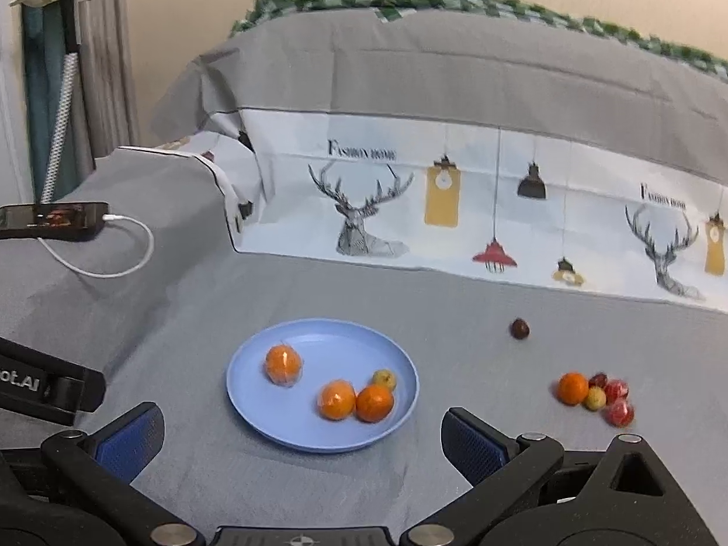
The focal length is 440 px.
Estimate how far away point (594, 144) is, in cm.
62.8
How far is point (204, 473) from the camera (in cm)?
36.8
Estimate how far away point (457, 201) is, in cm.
73.0
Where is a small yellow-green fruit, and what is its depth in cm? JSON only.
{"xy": [594, 400], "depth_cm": 40.1}
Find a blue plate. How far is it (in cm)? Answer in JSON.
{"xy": [331, 348], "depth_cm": 50.7}
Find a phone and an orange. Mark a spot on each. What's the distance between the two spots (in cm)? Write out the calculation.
Phone: pixel (78, 221), depth ≈ 43.7 cm
Orange: pixel (373, 403), depth ≈ 40.5 cm
Gap across the image ≈ 36.9 cm
Depth gap = 43.7 - 40.5 = 3.2 cm
Total distance = √(gap across the image² + depth gap²) = √(36.9² + 3.2²) = 37.0 cm
